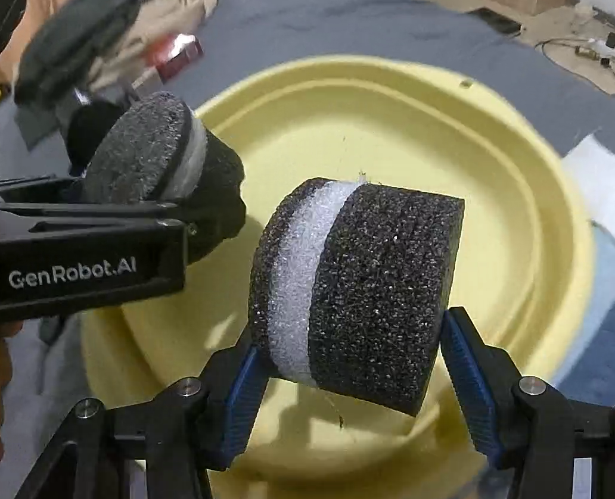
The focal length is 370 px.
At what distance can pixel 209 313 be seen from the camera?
189 millimetres

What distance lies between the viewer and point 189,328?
0.610 ft

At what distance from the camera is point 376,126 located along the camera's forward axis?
231mm

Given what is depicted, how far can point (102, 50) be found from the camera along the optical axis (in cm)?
36.4

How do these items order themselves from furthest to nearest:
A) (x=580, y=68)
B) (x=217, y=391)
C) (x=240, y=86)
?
(x=580, y=68) → (x=240, y=86) → (x=217, y=391)

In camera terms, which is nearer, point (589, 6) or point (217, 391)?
point (217, 391)

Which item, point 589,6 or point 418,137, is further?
point 589,6

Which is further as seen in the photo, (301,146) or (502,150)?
(301,146)

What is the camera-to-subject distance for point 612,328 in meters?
0.13

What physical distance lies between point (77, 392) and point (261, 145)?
0.21 m

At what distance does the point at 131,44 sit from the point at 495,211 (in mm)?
437

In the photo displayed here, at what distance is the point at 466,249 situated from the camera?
16.6 centimetres

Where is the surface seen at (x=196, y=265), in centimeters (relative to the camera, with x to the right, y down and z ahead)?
(-6.4, 1.0, 20.6)

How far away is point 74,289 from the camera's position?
0.08 meters

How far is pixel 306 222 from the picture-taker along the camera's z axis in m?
0.10

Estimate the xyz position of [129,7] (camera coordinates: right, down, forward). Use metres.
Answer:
(-0.252, -0.310, 0.368)

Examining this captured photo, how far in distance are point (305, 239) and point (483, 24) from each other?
1.087 ft

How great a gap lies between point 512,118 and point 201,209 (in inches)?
6.64

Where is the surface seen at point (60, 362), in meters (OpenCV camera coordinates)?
(-0.162, 0.075, 0.190)

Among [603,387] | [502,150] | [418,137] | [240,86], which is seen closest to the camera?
[603,387]

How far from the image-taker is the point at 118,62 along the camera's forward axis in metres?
0.36

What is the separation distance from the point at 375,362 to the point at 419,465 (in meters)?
0.07

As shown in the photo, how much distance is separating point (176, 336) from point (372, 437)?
0.11 meters
